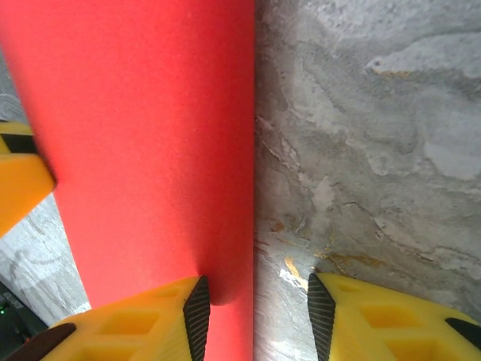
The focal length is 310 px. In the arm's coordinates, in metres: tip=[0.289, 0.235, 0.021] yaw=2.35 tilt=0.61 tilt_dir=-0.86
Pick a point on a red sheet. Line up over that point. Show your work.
Red sheet: at (131, 70)
Where the gripper would land: (275, 269)
Offset right in the image ≈ -0.026 m
Offset up in the image ≈ 0.063 m
Image right, in the arm's axes = (cos(yaw), sin(yaw)) = (cos(2.35), sin(2.35)) = (-0.703, 0.711)
Image up, in the arm's axes = (-sin(yaw), cos(yaw)) = (-0.711, -0.703)
Move = offset right × image right + offset up × image up = -0.026 × (-0.703, 0.711) + 0.063 × (-0.711, -0.703) = (-0.027, -0.063) m
Goal = tip + move = (0.289, 0.235) + (-0.027, -0.063) = (0.262, 0.172) m
Length of the move = √((-0.027)² + (-0.063)²) = 0.069 m
Lined up before the move (within 0.02 m)? 0.069 ≥ 0.02, so no
